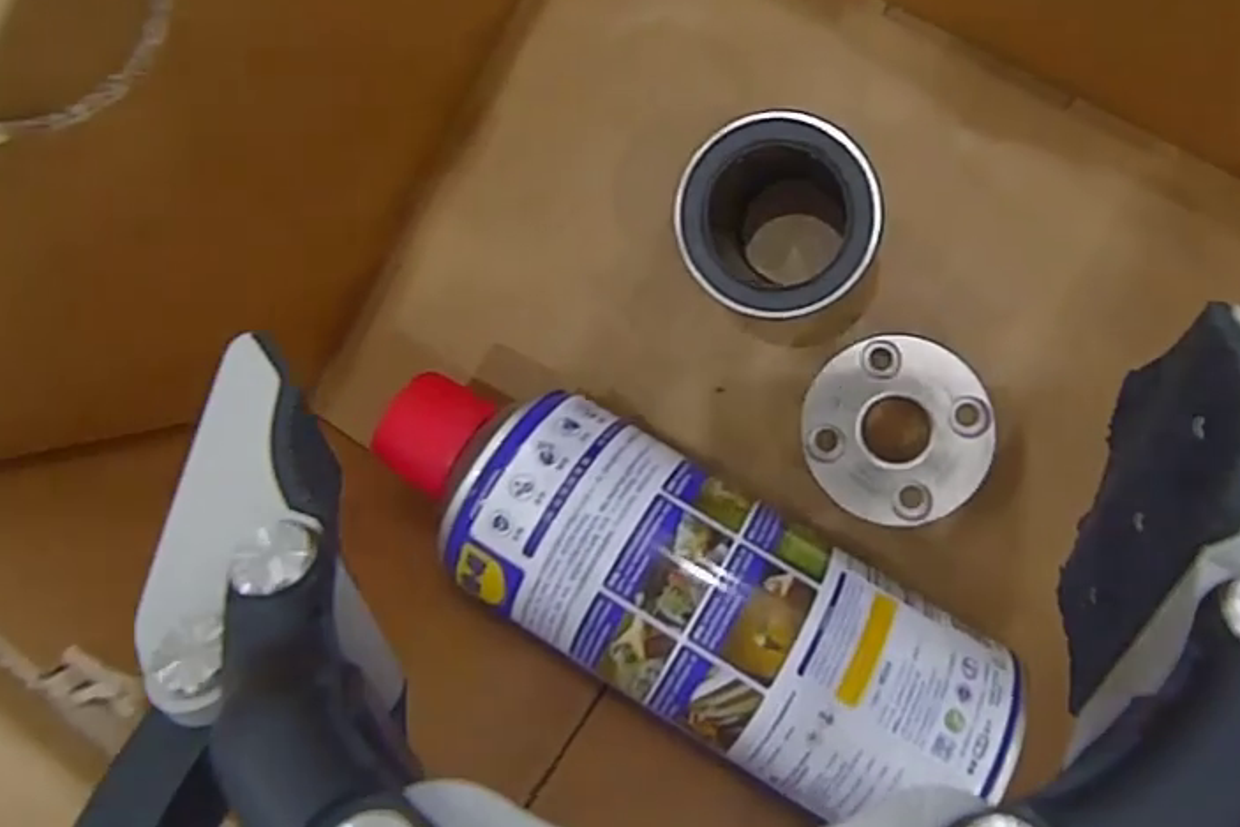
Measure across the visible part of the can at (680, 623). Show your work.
Physical size ≈ 6.1 cm
Edge pixels: (633, 701), (757, 500)
Size in pixels = sqrt((757 - 633)^2 + (701 - 500)^2) = 236 px
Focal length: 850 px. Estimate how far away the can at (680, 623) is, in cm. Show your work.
Distance = focal length * physical size / size in pixels = 850 * 6.1 / 236 = 22.0 cm
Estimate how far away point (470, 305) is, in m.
0.289
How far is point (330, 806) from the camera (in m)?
0.061
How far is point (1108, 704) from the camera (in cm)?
8.1
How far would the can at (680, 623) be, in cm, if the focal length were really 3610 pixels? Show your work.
Distance = focal length * physical size / size in pixels = 3610 * 6.1 / 236 = 93.3 cm
